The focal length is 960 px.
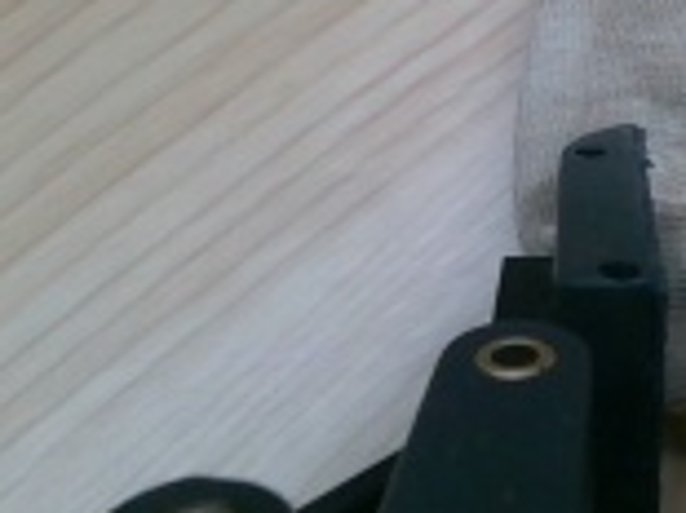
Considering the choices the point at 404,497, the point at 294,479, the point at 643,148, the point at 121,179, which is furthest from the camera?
the point at 121,179

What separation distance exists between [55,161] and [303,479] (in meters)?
0.058

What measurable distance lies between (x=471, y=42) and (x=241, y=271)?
43 mm

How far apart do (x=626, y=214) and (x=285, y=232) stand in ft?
0.188

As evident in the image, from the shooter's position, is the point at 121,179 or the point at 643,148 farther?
the point at 121,179

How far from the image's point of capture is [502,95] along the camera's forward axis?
0.123 m

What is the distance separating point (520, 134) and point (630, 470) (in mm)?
48

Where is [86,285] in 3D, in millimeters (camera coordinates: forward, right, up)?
(134, -31, -3)

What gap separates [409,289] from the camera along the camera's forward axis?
121 mm

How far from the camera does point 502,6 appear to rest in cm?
13.3

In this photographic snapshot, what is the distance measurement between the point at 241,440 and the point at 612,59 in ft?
0.202

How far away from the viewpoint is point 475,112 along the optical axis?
0.126 meters

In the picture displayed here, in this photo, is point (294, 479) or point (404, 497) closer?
point (404, 497)

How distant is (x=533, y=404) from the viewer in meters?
0.065

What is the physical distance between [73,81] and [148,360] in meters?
0.045

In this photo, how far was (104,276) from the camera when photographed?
0.439 ft

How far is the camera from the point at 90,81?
5.77 inches

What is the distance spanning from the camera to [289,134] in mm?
134

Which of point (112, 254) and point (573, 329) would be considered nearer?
point (573, 329)

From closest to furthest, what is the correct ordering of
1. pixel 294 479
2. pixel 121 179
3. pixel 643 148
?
pixel 643 148 < pixel 294 479 < pixel 121 179

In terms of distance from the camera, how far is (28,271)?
13.7cm

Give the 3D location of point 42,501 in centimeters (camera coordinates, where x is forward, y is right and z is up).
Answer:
(12.5, -3.3, -2.8)

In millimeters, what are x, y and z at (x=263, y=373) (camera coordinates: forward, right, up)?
(123, -9, -14)
